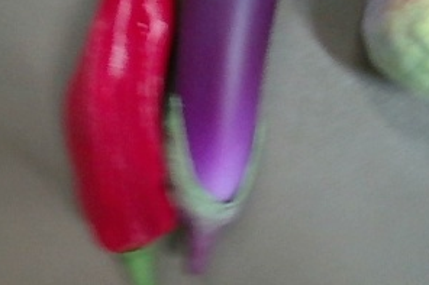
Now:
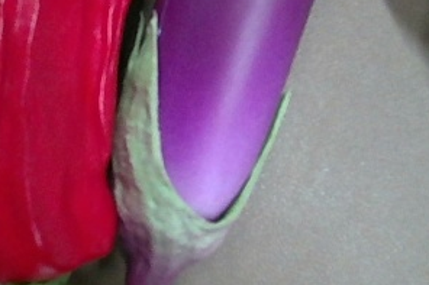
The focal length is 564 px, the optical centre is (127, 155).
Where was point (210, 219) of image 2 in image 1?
[226, 201]
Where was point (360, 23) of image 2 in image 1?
[308, 64]
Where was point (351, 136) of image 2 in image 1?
[315, 134]
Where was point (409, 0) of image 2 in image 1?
[338, 44]
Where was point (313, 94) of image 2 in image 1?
[286, 112]
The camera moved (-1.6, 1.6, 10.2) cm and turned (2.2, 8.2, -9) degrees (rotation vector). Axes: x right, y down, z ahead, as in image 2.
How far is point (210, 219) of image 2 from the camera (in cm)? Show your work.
In image 1: (226, 201)
Lens distortion: small
Corrected for the turn = (226, 201) rotated by (-2.2, -8.2, 9) degrees = (135, 231)
Disparity in x = 135 − 210 = -75 px
Pixels from centre = 135 − 127 = 8 px
Depth = (focal length × move right − pixels from centre × move ahead) ÷ disparity = (564 × (-1.6) − 8 × 10.2) ÷ (-75) = (-902.4 − 81.6) ÷ (-75) = -984 ÷ (-75) = 13.1 cm
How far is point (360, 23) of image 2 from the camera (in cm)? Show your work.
In image 1: (308, 64)
Lens distortion: small
Corrected for the turn = (308, 64) rotated by (-2.2, -8.2, 9) degrees = (232, 111)
Disparity in x = 232 − 360 = -128 px
Pixels from centre = 232 − 127 = 105 px
Depth = (focal length × move right − pixels from centre × move ahead) ÷ disparity = (564 × (-1.6) − 105 × 10.2) ÷ (-128) = (-902.4 − 1071) ÷ (-128) = -1973.4 ÷ (-128) = 15.4 cm
